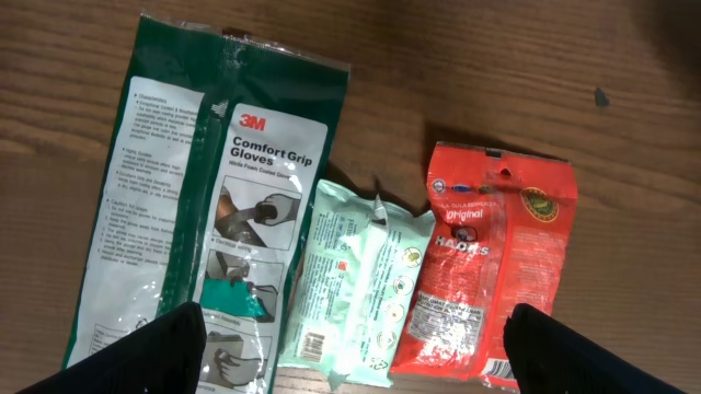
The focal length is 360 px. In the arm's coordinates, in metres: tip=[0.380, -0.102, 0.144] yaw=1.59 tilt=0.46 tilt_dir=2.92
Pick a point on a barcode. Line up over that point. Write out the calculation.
Barcode: at (497, 368)
Spot straight below the gripper: (326, 248)
Error right in the image ≈ 0.115 m
Error up in the image ≈ -0.079 m
Image right, in the arm's axes = (cos(yaw), sin(yaw)) = (cos(1.59), sin(1.59)) = (-0.019, 1.000)
Image up, in the arm's axes = (-sin(yaw), cos(yaw)) = (-1.000, -0.019)
Move = error right × image right + error up × image up = 0.115 × (-0.019, 1.000) + (-0.079) × (-1.000, -0.019) = (0.077, 0.117) m
Goal = tip + move = (0.380, -0.102) + (0.077, 0.117) = (0.457, 0.015) m
Distance to move = √(0.077² + 0.117²) = 0.140 m
Lined up before moving (within 0.02 m)? 0.140 ≥ 0.02, so no
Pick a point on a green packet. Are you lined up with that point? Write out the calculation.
Green packet: at (368, 239)
Spot straight below the gripper: (326, 248)
Error right in the image ≈ 0.027 m
Error up in the image ≈ 0.006 m
Image right, in the arm's axes = (cos(yaw), sin(yaw)) = (cos(1.59), sin(1.59)) = (-0.019, 1.000)
Image up, in the arm's axes = (-sin(yaw), cos(yaw)) = (-1.000, -0.019)
Move = error right × image right + error up × image up = 0.027 × (-0.019, 1.000) + 0.006 × (-1.000, -0.019) = (-0.007, 0.027) m
Goal = tip + move = (0.380, -0.102) + (-0.007, 0.027) = (0.373, -0.075) m
Distance to move = √((-0.007)² + 0.027²) = 0.028 m
Lined up (within 0.02 m)? 0.028 ≥ 0.02, so no
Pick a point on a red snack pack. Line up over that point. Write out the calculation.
Red snack pack: at (502, 193)
Spot straight below the gripper: (326, 248)
Error right in the image ≈ 0.114 m
Error up in the image ≈ 0.037 m
Image right, in the arm's axes = (cos(yaw), sin(yaw)) = (cos(1.59), sin(1.59)) = (-0.019, 1.000)
Image up, in the arm's axes = (-sin(yaw), cos(yaw)) = (-1.000, -0.019)
Move = error right × image right + error up × image up = 0.114 × (-0.019, 1.000) + 0.037 × (-1.000, -0.019) = (-0.039, 0.113) m
Goal = tip + move = (0.380, -0.102) + (-0.039, 0.113) = (0.341, 0.011) m
Distance to move = √((-0.039)² + 0.113²) = 0.120 m
Lined up before moving (within 0.02 m)? 0.120 ≥ 0.02, so no
